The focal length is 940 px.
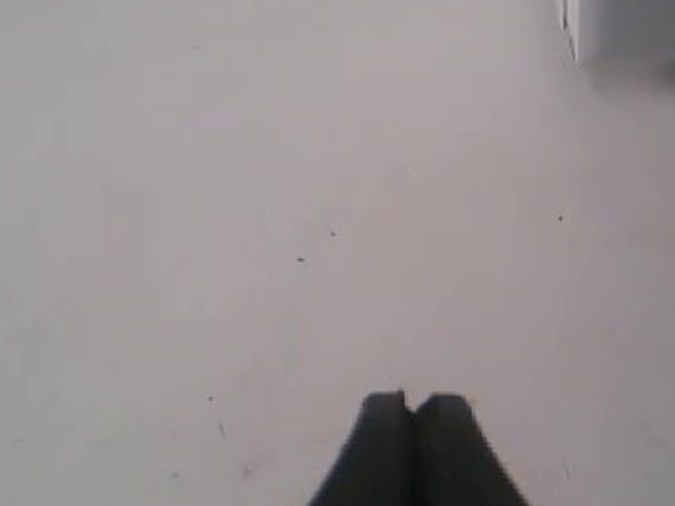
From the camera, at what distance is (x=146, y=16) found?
1.533 feet

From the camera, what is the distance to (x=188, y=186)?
1.198ft

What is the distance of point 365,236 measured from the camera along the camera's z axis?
331mm

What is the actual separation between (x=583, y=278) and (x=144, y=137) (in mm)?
192

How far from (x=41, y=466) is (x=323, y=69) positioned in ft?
0.68

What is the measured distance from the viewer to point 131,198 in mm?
366

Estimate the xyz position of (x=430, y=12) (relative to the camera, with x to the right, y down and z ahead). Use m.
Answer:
(0.043, -0.112, 0.434)

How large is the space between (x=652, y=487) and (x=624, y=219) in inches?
4.04

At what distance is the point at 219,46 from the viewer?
1.437 ft

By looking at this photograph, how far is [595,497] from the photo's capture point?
0.810 ft

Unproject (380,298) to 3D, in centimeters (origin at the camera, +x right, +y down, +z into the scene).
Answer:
(1.4, 1.5, 30.9)

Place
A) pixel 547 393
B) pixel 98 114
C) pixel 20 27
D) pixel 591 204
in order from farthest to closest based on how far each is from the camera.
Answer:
pixel 20 27, pixel 98 114, pixel 591 204, pixel 547 393

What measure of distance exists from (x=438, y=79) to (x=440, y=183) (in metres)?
0.07

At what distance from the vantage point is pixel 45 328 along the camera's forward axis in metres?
0.32

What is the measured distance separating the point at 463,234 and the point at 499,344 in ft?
0.17

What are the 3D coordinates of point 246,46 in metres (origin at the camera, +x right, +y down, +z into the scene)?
(-0.042, -0.095, 0.435)

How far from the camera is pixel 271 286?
32.1cm

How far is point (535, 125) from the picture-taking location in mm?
362

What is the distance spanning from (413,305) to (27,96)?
22.1 cm

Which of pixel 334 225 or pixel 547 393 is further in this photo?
pixel 334 225

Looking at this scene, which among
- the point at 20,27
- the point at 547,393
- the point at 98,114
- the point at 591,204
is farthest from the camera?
the point at 20,27

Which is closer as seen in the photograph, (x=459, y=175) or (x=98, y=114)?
(x=459, y=175)

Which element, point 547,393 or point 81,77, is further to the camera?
point 81,77
